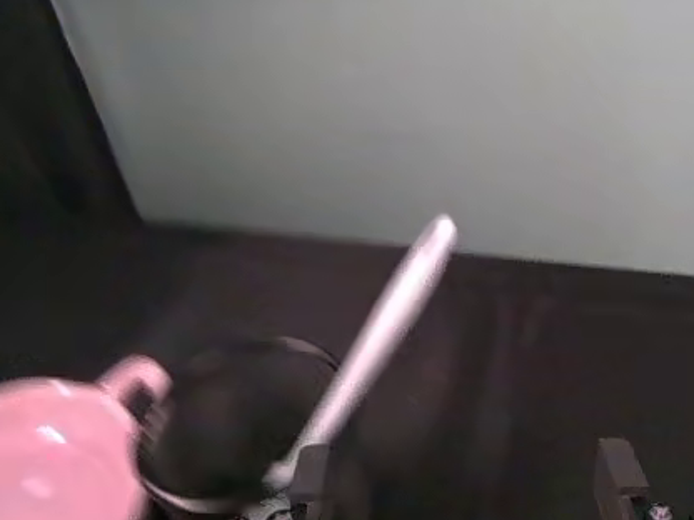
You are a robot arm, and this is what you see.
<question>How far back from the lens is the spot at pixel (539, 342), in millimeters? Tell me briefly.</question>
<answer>It's roughly 416 mm from the lens.</answer>
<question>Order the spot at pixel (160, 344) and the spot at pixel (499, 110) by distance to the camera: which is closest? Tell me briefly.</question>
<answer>The spot at pixel (160, 344) is closer.</answer>
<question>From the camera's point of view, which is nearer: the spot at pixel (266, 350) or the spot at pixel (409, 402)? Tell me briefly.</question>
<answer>Pretty sure it's the spot at pixel (266, 350).</answer>
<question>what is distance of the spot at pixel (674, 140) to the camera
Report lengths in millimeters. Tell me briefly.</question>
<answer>It's roughly 689 mm from the lens.</answer>
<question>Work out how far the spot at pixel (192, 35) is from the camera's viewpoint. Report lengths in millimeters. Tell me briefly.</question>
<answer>Maybe 859 mm.</answer>
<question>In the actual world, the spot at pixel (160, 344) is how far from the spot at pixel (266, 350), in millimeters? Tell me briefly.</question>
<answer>Somewhere around 206 mm.</answer>
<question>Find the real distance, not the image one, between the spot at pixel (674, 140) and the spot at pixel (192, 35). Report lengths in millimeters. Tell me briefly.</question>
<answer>Approximately 609 mm.</answer>
